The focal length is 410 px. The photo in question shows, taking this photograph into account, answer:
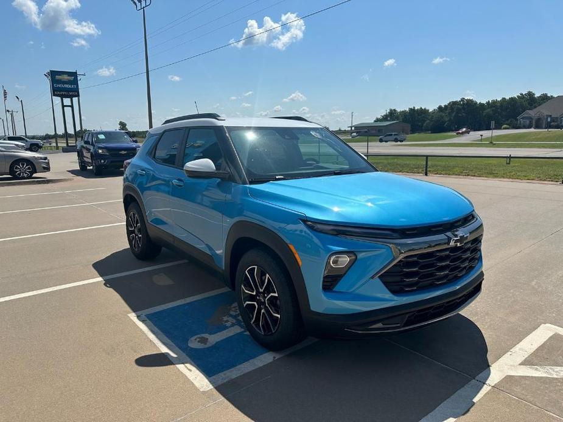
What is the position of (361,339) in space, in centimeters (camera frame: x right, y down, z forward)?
(52, 85, 268)

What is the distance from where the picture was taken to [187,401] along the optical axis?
262cm

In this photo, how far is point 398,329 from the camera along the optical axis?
2.67m

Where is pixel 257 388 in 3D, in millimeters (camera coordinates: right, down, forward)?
(-160, 1195, 2752)

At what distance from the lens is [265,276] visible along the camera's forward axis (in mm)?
3080

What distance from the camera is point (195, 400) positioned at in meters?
2.63

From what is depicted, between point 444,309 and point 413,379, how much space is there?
0.54 m

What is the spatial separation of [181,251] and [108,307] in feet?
2.95

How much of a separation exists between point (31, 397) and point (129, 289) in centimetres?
194

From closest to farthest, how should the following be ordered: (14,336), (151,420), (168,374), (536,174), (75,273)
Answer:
(151,420) < (168,374) < (14,336) < (75,273) < (536,174)

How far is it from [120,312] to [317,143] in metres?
2.64

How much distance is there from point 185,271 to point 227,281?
1.73 m

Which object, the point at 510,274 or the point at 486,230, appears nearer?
the point at 510,274

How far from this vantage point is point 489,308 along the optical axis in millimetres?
3967

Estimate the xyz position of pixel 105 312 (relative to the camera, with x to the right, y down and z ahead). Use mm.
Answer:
(-1710, 991, 3971)

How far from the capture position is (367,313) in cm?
259

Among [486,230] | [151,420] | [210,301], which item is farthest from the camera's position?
[486,230]

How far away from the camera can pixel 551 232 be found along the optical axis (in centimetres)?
664

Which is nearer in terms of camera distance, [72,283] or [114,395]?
[114,395]

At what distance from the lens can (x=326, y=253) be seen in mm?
2576

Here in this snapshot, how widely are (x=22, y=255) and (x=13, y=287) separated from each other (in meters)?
1.50

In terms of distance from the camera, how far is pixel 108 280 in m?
4.87

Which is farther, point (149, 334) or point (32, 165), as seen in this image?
point (32, 165)
